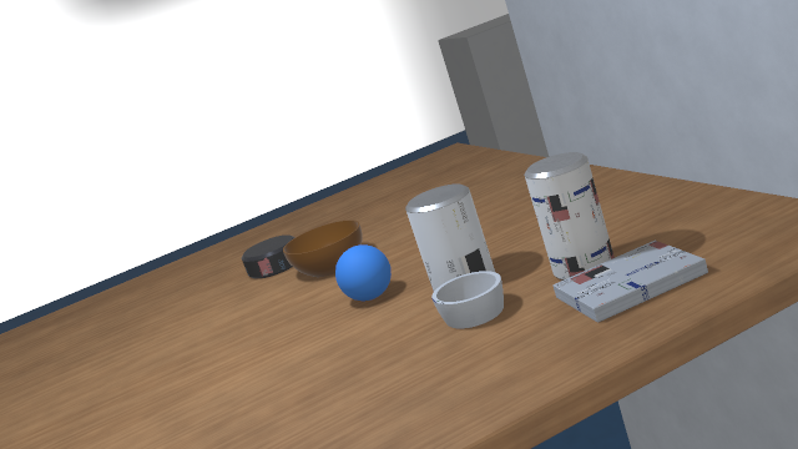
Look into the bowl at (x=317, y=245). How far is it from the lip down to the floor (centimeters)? 4.3 centimetres
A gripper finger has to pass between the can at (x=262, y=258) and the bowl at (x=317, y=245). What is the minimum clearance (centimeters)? 2.9 centimetres
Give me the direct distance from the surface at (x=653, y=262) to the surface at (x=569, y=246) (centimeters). 8.6 centimetres
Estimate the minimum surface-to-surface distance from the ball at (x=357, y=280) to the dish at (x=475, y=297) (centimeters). 10.9 centimetres
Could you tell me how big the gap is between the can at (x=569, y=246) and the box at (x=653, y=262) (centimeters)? 0.5 centimetres
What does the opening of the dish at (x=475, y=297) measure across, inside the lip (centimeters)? 6.4 centimetres
